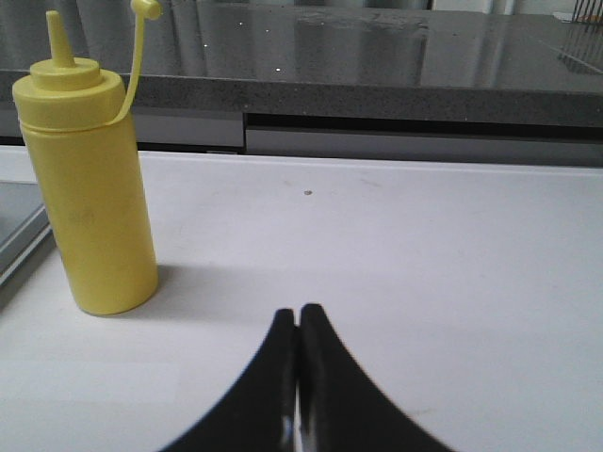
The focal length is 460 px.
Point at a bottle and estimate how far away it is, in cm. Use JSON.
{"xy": [73, 103], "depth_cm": 25.6}
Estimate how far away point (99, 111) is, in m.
0.27
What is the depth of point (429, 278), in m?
0.38
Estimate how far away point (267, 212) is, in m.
0.47
